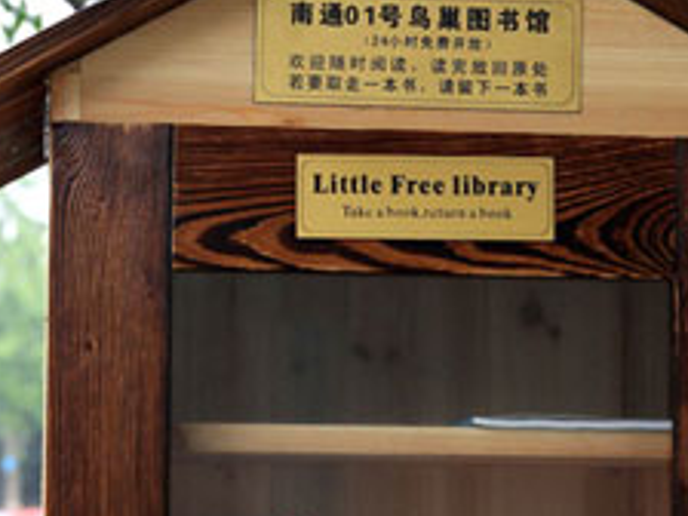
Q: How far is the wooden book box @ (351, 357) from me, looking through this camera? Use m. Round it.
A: Estimated at 2.1 metres.
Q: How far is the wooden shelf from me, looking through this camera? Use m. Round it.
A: Estimated at 2.1 metres.
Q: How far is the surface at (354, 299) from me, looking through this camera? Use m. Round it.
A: Estimated at 2.1 metres.
